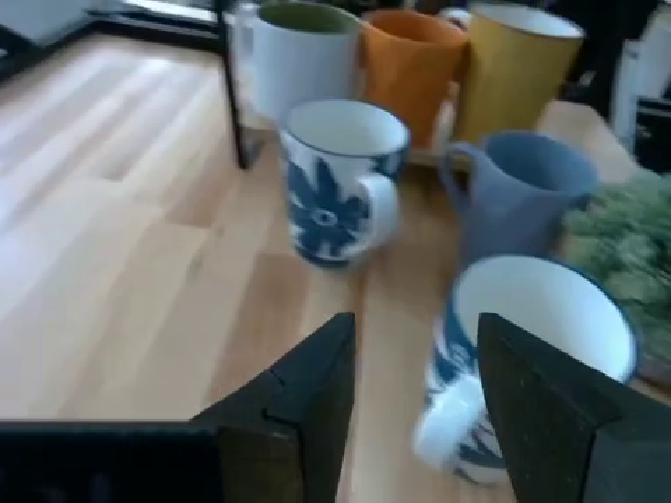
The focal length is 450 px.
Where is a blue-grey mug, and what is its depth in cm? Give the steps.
Location: (498, 203)
Endpoints: (455, 208), (597, 177)
Size in pixels = sqrt((597 - 455)^2 + (208 - 177)^2) = 145 px
Physical size: about 11.2 cm
Distance = focal length * physical size / size in pixels = 450 * 11.2 / 145 = 34.8 cm
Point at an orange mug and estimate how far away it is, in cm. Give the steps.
Location: (421, 56)
Endpoints: (363, 57), (448, 90)
Size in pixels = sqrt((448 - 363)^2 + (90 - 57)^2) = 91 px
Physical size: about 7.7 cm
Distance = focal length * physical size / size in pixels = 450 * 7.7 / 91 = 38.1 cm
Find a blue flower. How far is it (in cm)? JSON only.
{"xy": [327, 215], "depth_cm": 30.5}
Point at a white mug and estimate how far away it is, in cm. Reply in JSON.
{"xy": [526, 288], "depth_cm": 22.3}
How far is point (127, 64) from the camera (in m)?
0.57
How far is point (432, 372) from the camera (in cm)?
22.1
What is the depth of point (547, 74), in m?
0.36
